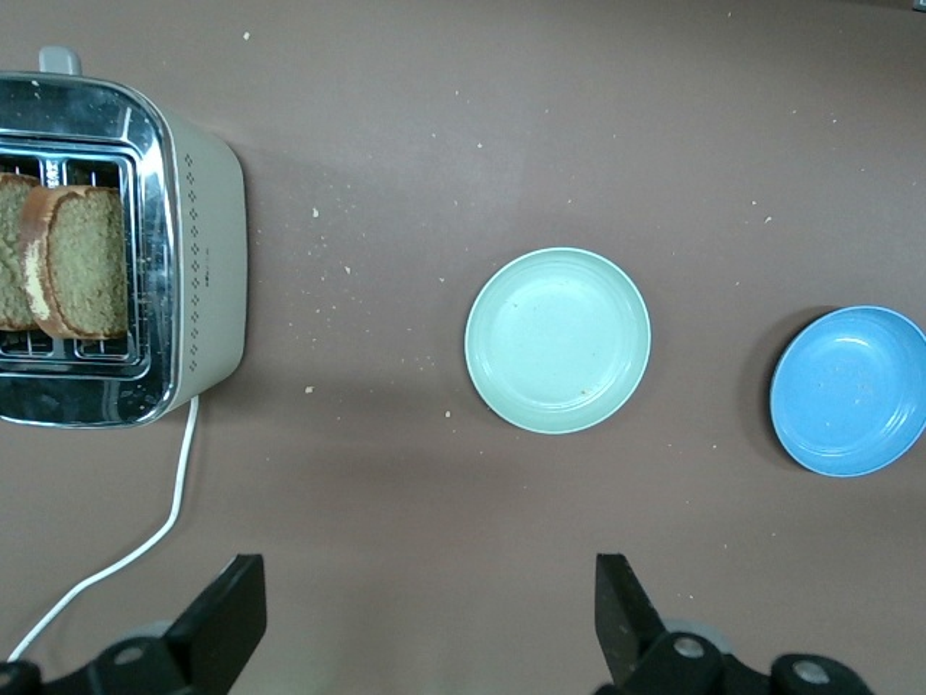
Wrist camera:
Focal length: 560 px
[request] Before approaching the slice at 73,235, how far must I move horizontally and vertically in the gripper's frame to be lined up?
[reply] Left 9.8in and up 4.8in.
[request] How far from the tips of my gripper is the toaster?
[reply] 15.6in.
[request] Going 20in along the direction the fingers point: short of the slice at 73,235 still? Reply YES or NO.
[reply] NO.
